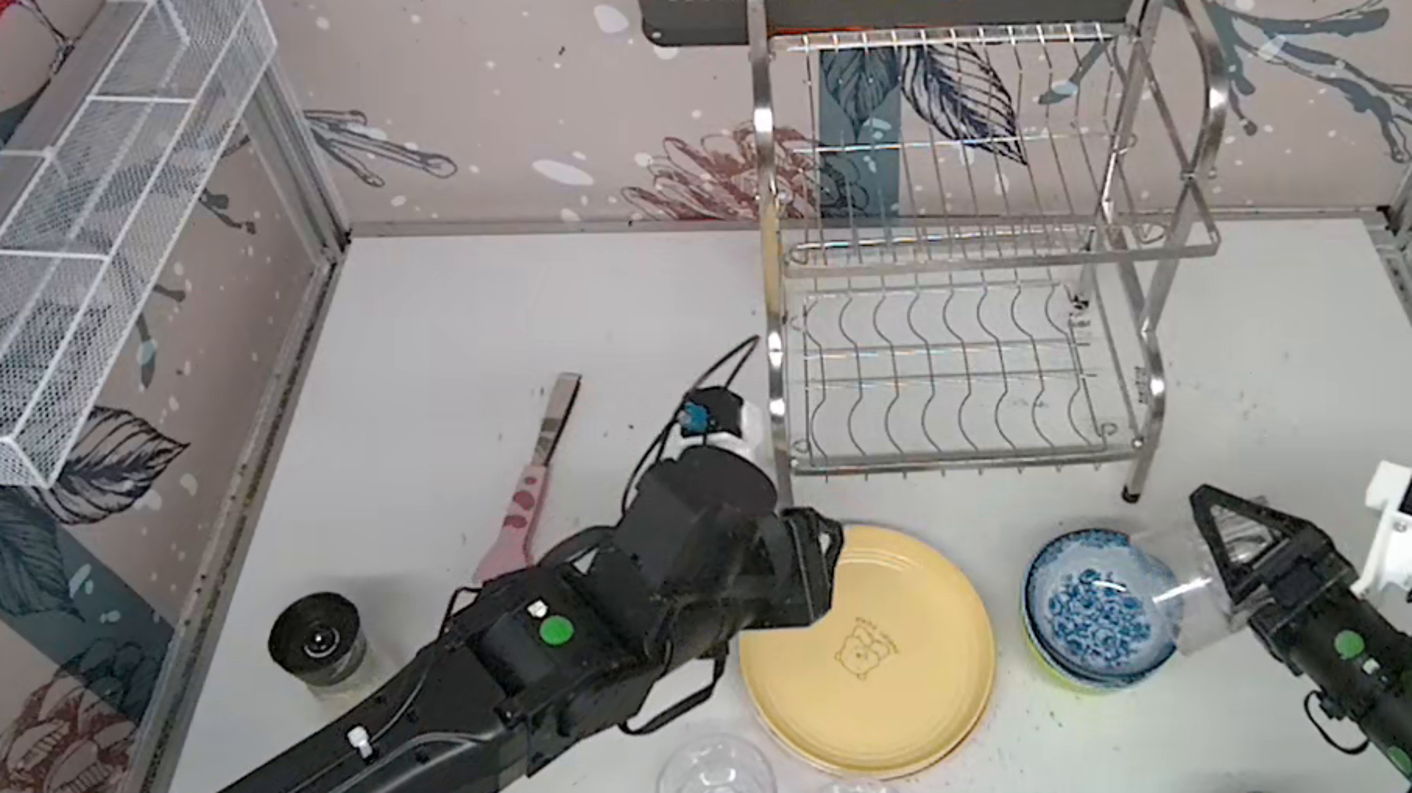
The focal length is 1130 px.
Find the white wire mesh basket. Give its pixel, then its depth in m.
(70, 232), 0.803 m
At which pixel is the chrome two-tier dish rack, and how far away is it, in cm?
(977, 276), 111.9 cm
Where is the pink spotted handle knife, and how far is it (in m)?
(566, 385), 1.079 m
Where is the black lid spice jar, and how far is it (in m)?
(318, 637), 0.812 m
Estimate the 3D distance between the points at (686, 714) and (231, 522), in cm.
65.6
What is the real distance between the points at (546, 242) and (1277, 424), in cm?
77.2
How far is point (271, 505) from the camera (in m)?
1.032
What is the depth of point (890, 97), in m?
1.165
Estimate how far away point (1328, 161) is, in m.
1.218
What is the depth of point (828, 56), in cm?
114.2
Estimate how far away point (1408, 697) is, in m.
0.608
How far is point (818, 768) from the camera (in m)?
0.836
